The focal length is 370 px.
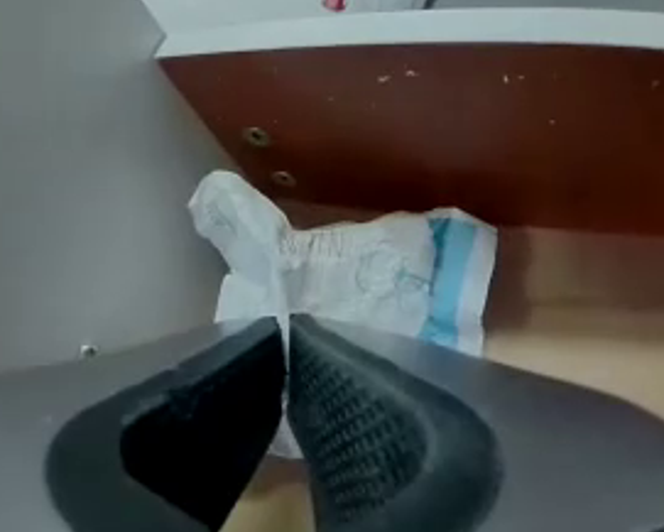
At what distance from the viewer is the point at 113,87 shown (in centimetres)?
11.0

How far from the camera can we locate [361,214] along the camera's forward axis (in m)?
0.224

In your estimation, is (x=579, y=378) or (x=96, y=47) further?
(x=579, y=378)

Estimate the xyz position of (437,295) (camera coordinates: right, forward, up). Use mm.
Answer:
(42, 154, -13)

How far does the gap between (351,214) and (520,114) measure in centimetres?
12.0

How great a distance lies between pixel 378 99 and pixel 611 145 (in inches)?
3.78

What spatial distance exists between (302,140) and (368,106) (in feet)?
0.139

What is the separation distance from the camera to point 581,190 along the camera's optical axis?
0.533 ft

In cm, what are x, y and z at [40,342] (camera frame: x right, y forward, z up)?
(-9.4, 10.8, -3.2)

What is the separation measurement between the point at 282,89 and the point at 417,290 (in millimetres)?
95

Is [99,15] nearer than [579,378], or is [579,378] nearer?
[99,15]

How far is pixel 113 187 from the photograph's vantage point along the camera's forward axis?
0.124 m

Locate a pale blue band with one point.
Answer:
(449, 278)

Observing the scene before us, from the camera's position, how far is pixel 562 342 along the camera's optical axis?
200 mm

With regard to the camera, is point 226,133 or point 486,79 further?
point 226,133

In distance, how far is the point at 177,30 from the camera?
742 mm

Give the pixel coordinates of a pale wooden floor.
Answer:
(660, 324)

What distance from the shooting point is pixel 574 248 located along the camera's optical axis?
0.203 m

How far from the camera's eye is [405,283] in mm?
149
